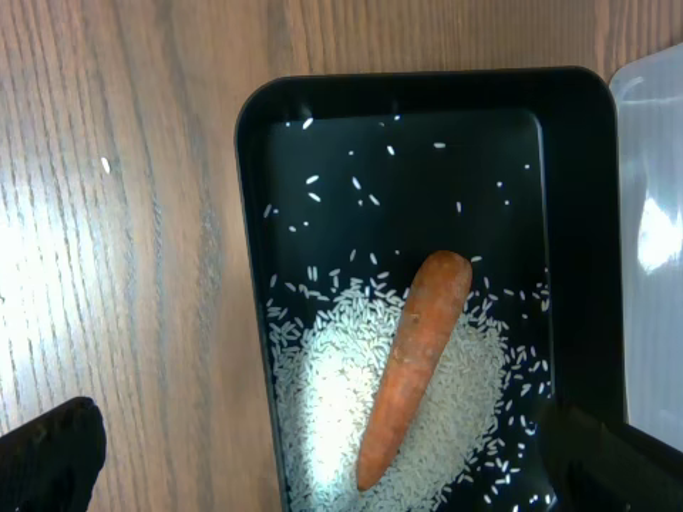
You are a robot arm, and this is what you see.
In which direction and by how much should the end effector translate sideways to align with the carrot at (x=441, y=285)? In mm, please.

right: 61

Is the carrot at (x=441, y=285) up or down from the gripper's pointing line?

down

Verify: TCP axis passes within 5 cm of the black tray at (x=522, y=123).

Nope.

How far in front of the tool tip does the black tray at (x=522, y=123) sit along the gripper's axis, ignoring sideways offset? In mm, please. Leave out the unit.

192

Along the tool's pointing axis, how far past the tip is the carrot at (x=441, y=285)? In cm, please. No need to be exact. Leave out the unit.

12

